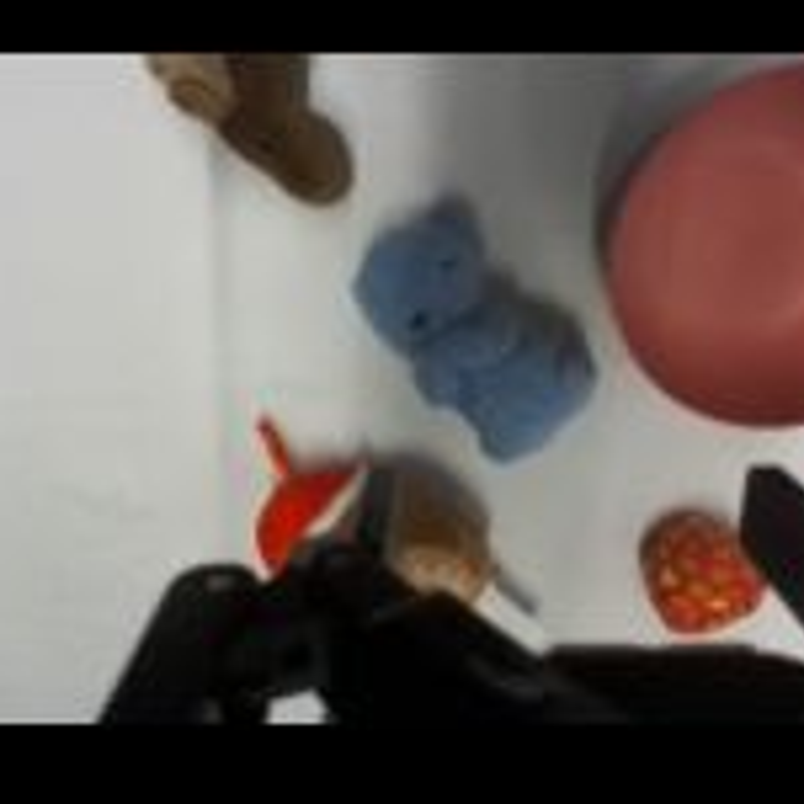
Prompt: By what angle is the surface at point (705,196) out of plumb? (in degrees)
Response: 86°

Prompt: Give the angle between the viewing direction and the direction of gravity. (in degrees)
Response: 18°

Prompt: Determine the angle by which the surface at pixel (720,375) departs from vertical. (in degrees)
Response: 28°

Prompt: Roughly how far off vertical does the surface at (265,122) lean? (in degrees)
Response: 88°

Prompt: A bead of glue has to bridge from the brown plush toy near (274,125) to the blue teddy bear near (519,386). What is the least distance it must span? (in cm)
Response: 2.9 cm

